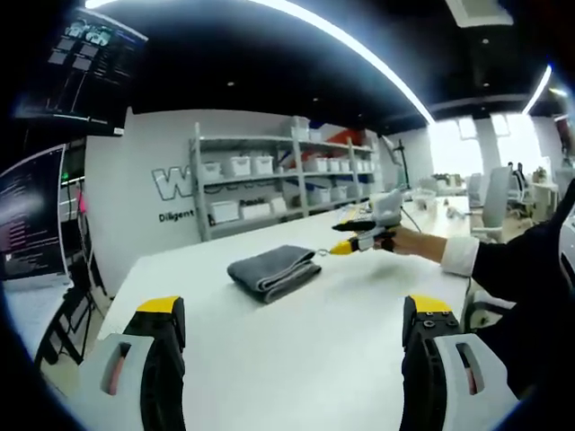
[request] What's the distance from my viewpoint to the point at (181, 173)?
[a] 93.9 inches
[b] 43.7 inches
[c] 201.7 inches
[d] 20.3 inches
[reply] a
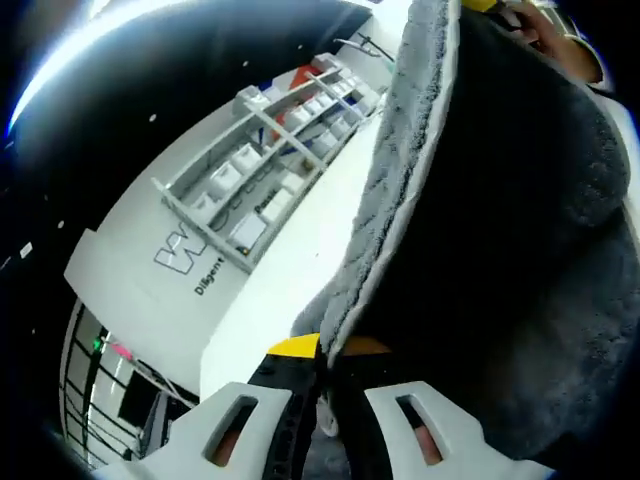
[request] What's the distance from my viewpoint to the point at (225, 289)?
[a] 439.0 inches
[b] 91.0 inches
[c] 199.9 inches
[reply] b
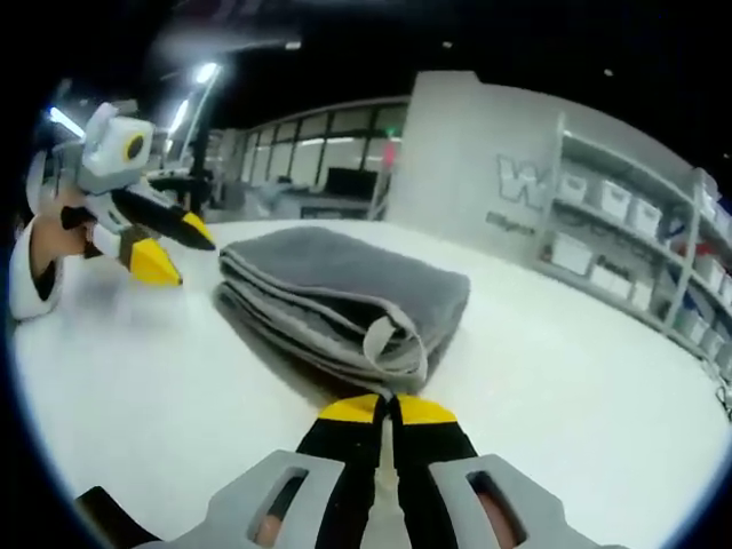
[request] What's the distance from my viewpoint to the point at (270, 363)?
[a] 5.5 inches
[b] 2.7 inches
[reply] a
